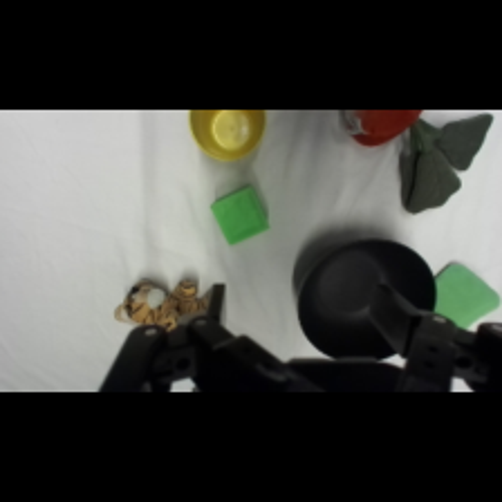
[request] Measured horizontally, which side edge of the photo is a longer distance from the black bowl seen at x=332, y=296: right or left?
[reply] left
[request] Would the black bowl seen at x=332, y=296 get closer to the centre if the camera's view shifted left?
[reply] no
